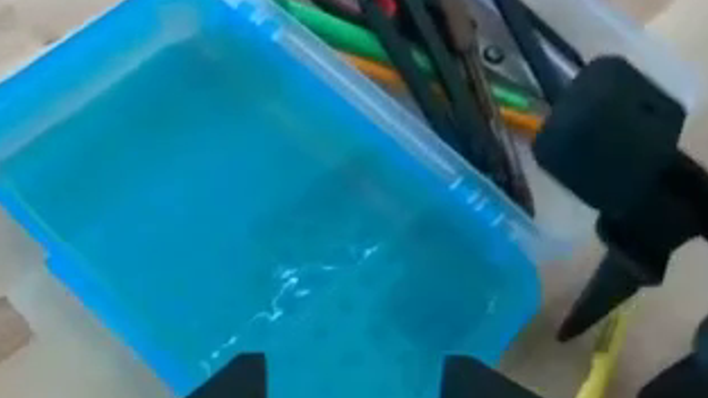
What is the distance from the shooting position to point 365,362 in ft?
1.025

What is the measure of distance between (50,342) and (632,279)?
0.768 feet

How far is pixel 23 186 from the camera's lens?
0.309 meters

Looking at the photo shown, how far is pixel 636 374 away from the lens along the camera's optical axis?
1.150ft

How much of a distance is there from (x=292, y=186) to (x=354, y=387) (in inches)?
3.82

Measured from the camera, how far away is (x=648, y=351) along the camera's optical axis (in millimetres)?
358

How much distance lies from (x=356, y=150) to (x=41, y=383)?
0.172 meters

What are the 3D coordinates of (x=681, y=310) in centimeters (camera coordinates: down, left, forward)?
(5.6, -16.1, 37.3)

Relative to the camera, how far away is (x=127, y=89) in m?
0.338

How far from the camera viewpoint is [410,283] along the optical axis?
33.3cm

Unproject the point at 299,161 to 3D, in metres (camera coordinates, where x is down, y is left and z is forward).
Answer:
(-0.017, 0.026, 0.347)

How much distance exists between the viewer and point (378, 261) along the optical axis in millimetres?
334

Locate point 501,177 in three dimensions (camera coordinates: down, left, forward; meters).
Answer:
(-0.010, -0.070, 0.362)

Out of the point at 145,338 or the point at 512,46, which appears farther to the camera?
the point at 512,46

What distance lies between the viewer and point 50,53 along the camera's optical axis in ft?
1.058

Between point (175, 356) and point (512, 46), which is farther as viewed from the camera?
point (512, 46)

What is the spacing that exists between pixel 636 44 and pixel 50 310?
1.152ft

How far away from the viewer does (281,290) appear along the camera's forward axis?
31.9 centimetres

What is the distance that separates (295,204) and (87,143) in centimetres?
9.9

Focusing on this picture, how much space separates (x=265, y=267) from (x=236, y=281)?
15 millimetres
